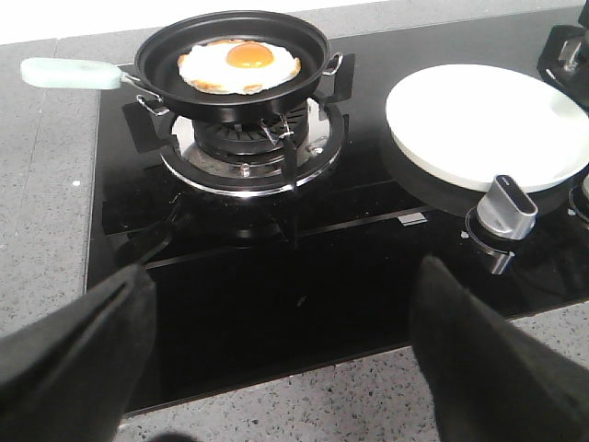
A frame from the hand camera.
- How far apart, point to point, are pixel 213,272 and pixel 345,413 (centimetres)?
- 13.3 cm
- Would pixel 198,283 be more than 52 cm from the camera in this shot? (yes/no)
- No
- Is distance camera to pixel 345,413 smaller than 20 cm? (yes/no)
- No
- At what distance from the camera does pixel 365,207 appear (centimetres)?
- 37.4 cm
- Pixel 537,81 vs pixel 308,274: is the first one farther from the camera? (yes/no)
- Yes
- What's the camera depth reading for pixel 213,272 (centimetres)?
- 33.2 cm
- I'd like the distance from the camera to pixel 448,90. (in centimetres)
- 47.5 cm
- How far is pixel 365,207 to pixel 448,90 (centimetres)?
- 18.7 cm
